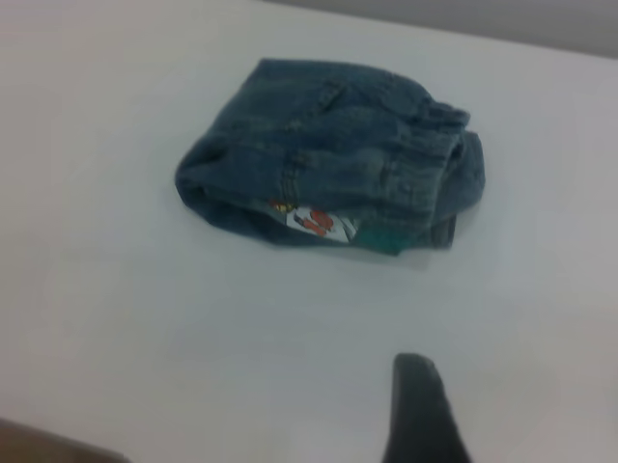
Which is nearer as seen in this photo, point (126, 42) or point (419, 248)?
point (419, 248)

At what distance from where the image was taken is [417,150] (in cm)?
47.8

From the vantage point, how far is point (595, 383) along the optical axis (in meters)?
0.458

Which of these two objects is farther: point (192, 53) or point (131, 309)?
point (192, 53)

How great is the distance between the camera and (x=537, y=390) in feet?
1.489

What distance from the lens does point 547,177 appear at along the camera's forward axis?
0.588 meters

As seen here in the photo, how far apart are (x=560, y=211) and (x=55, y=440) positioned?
474 millimetres

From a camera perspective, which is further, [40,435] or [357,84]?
[357,84]

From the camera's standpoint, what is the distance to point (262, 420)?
434 millimetres

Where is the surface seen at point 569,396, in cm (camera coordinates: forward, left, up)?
(45.1, -20.2, -12.2)

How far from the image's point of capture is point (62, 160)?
59.4cm

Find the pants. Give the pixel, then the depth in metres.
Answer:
(328, 154), 0.487 metres

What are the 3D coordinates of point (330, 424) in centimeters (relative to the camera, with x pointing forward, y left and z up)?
(43.3, -2.0, -13.9)

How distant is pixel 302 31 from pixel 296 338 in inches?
17.09

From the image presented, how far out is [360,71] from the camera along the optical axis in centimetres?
58.7

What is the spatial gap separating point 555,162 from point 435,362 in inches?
10.55

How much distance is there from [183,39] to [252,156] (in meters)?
0.320

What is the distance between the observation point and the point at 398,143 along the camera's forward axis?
0.491m
